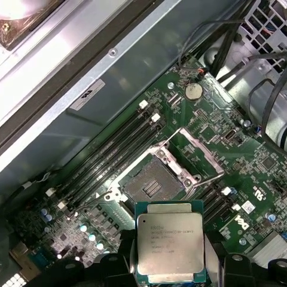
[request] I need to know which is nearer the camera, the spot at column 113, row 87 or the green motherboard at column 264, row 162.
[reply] spot at column 113, row 87
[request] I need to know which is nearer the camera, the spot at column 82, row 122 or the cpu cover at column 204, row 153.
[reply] spot at column 82, row 122
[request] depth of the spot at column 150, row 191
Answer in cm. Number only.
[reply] 28.1
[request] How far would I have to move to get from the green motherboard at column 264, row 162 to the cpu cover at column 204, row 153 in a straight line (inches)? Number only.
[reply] 2.9
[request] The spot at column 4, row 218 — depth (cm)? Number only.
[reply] 26.2
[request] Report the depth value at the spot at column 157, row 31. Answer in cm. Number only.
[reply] 15.9
